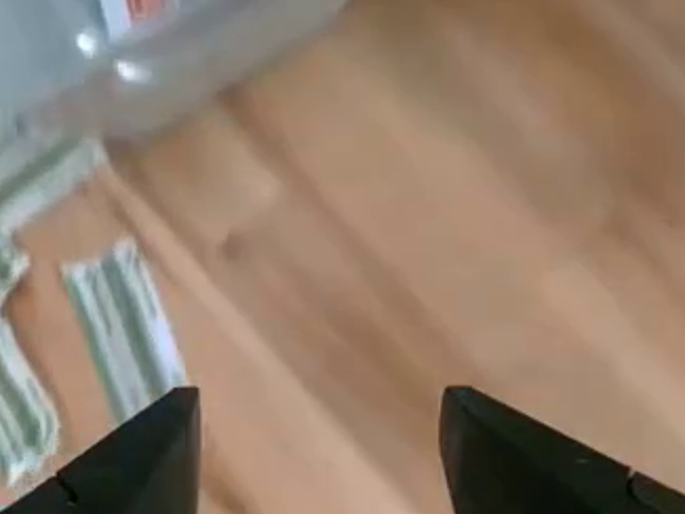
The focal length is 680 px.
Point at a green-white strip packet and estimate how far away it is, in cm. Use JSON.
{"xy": [110, 285], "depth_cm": 27.4}
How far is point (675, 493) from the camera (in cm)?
6.9
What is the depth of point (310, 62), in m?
0.26
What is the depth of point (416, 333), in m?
0.25
